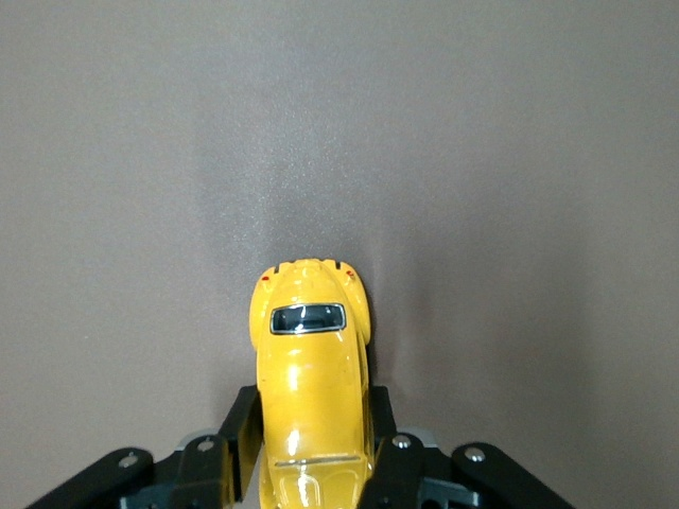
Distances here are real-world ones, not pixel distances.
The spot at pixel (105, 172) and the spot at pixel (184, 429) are 0.12m apart.
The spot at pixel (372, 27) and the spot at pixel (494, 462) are 0.17m apart.
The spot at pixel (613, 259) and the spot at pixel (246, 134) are 0.16m apart.
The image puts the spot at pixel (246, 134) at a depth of 0.17m.
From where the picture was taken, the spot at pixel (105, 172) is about 0.18m away.
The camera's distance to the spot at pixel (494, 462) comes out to 0.10m.
